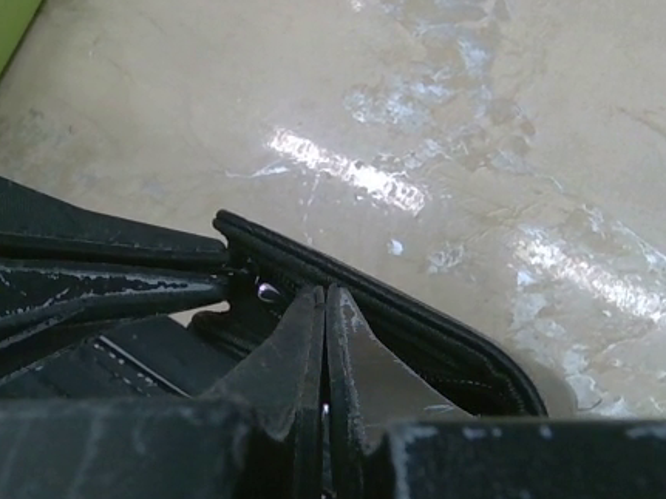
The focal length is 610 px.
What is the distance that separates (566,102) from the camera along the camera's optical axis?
358mm

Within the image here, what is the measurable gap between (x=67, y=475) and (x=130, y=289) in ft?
0.363

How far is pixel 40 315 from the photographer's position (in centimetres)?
12.4

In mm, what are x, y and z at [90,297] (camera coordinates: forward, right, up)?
(131, -52, -10)

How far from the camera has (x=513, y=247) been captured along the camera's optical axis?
1.154ft

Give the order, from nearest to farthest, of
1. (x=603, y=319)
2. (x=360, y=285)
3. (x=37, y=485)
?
1. (x=37, y=485)
2. (x=360, y=285)
3. (x=603, y=319)

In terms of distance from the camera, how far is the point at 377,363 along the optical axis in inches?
3.78

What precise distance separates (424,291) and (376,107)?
4.89 inches

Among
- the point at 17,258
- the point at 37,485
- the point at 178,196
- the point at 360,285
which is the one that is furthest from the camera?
the point at 178,196

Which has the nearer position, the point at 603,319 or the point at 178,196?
the point at 603,319

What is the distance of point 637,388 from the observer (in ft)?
1.049

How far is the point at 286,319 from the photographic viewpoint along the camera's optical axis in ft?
0.391

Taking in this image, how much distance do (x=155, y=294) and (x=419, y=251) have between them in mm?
244

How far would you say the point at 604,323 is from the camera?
1.083 feet

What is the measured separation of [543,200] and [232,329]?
0.245 m

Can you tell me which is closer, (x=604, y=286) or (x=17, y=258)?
(x=17, y=258)

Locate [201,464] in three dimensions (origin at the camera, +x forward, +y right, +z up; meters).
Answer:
(0.033, -0.007, -0.011)

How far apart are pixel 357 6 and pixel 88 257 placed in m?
0.333

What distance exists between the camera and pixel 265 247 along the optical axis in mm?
158

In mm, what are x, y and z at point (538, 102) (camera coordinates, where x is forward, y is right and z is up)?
(363, 124, 89)

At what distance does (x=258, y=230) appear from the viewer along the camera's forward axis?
161 millimetres

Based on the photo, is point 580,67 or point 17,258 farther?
point 580,67
